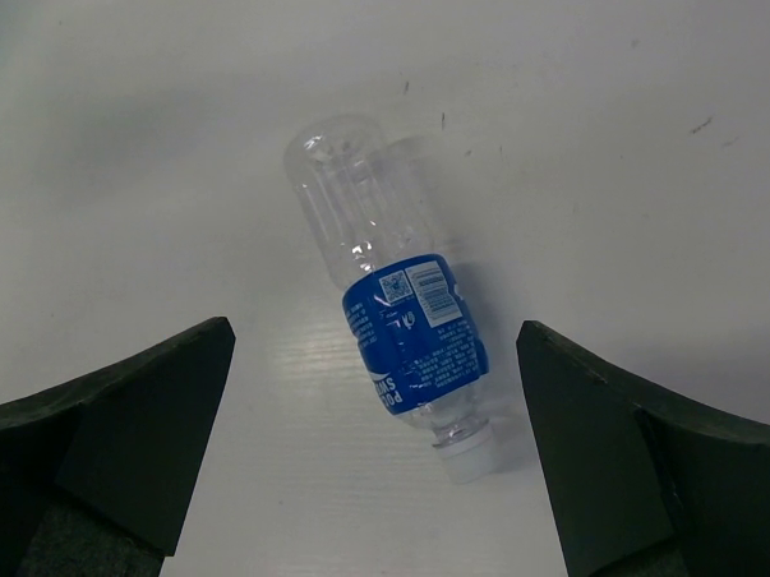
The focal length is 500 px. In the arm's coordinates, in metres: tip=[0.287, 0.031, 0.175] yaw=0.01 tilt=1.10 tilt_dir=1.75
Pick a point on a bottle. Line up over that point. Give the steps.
Bottle: at (410, 321)
Where the gripper would land: (448, 346)
Gap right in the picture ≈ -0.018 m
Gap up in the picture ≈ 0.012 m
Picture right, in the arm's axes = (cos(yaw), sin(yaw)) = (cos(0.01), sin(0.01)) = (1.000, 0.010)
Picture up, in the arm's axes = (-sin(yaw), cos(yaw)) = (-0.010, 1.000)
Move = gap right × picture right + gap up × picture up = -0.018 × (1.000, 0.010) + 0.012 × (-0.010, 1.000) = (-0.018, 0.012) m
Target = tip + move = (0.287, 0.031) + (-0.018, 0.012) = (0.269, 0.043) m
Length of the move = √((-0.018)² + 0.012²) = 0.022 m
Lined up before the move (within 0.02 m)? 0.022 ≥ 0.02, so no
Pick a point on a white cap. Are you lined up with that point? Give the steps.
White cap: at (470, 458)
Where the gripper would land: (448, 346)
Gap right in the picture ≈ 0.005 m
Gap up in the picture ≈ -0.055 m
Picture right, in the arm's axes = (cos(yaw), sin(yaw)) = (cos(0.01), sin(0.01)) = (1.000, 0.010)
Picture up, in the arm's axes = (-sin(yaw), cos(yaw)) = (-0.010, 1.000)
Move = gap right × picture right + gap up × picture up = 0.005 × (1.000, 0.010) + (-0.055) × (-0.010, 1.000) = (0.006, -0.055) m
Target = tip + move = (0.287, 0.031) + (0.006, -0.055) = (0.293, -0.024) m
Length of the move = √(0.006² + (-0.055)²) = 0.055 m
Lined up (within 0.02 m)? 0.055 ≥ 0.02, so no
